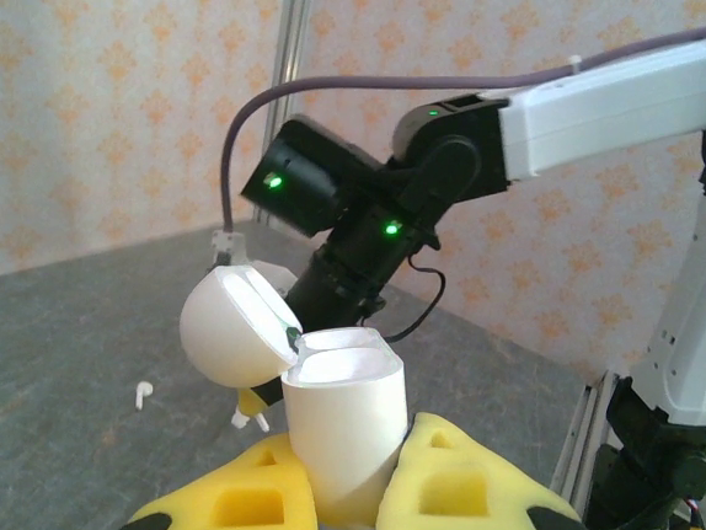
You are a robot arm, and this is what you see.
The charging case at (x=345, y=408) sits 7.3 cm from the camera.
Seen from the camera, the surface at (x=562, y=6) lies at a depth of 70.3 cm.
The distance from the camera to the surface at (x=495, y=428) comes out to 58.1 cm.
